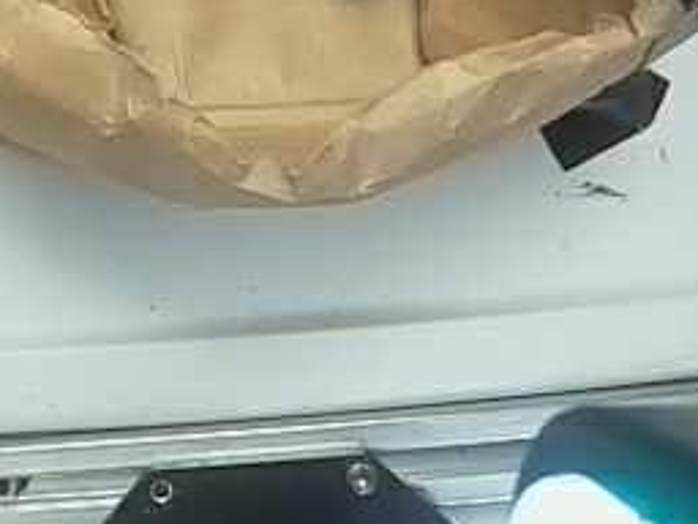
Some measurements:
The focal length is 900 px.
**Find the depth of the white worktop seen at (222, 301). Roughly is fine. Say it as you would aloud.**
twenty-nine centimetres

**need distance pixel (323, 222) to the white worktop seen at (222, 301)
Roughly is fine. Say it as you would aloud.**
four centimetres

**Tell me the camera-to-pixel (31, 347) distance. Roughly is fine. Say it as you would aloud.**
twenty-eight centimetres

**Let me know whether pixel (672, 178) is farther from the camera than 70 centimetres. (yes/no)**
no

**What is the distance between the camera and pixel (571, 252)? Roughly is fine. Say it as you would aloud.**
thirty-one centimetres

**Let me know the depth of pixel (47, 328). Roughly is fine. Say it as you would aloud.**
twenty-eight centimetres

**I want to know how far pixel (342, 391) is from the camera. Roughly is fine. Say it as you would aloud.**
thirty centimetres

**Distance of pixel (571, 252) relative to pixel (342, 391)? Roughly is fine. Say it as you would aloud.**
nine centimetres

